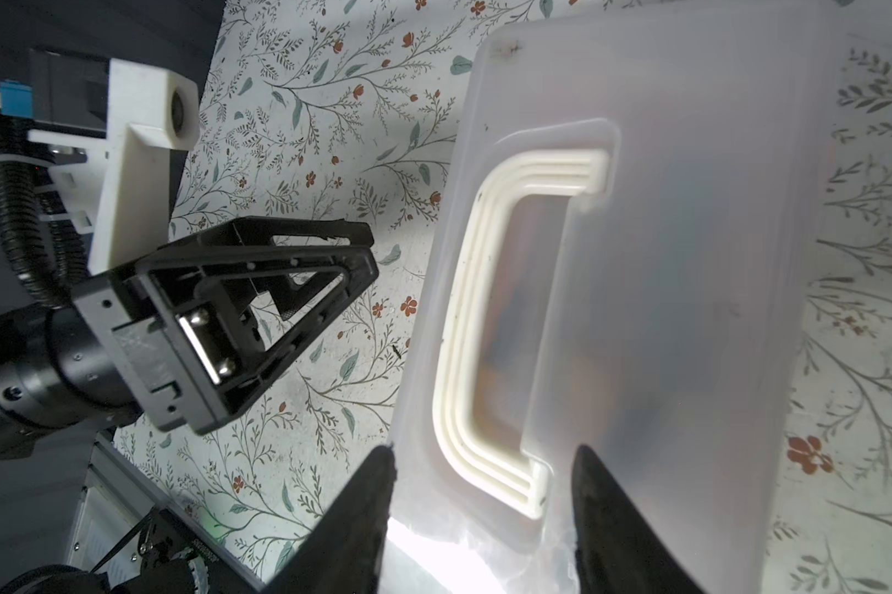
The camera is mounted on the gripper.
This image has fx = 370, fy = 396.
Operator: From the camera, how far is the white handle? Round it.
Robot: 0.14 m
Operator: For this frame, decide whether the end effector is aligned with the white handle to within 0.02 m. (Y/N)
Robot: N
